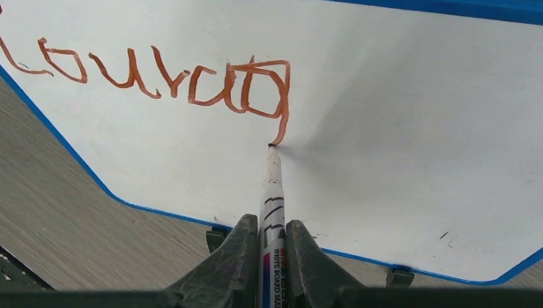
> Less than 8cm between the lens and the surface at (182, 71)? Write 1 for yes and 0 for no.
0
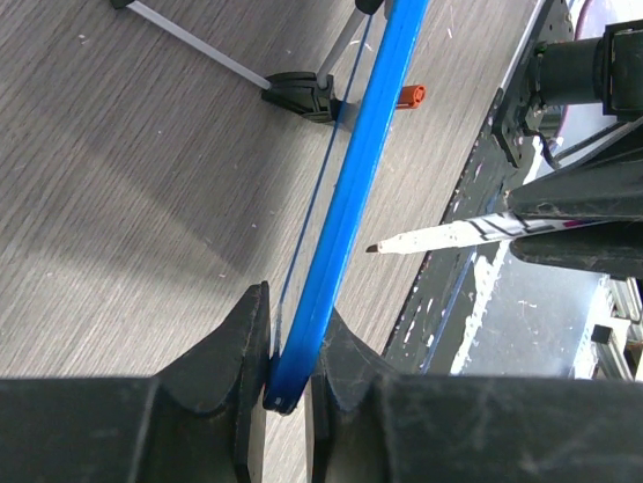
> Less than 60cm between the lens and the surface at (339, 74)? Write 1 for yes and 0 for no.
1
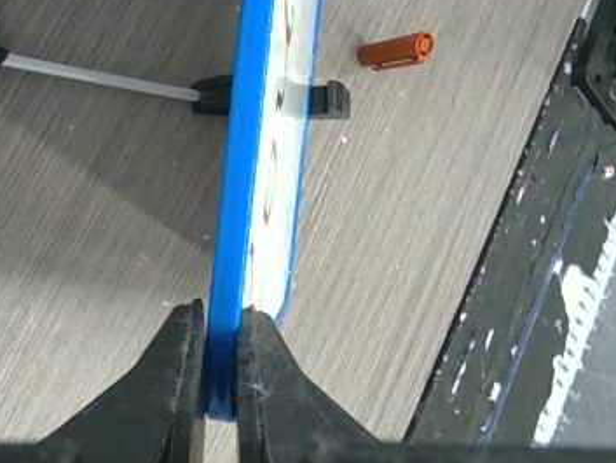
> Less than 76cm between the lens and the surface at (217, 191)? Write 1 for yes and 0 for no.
1
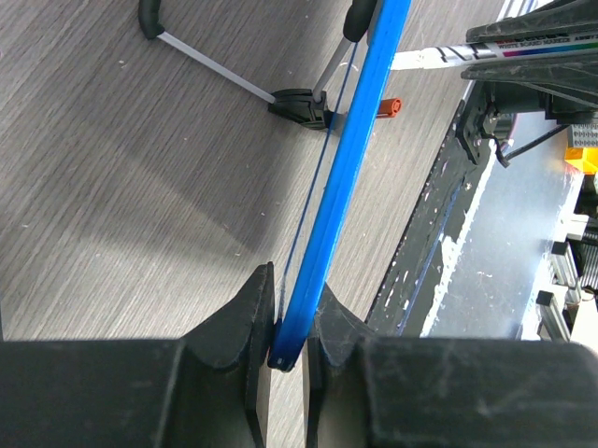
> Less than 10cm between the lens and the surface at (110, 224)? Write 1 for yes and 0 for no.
0
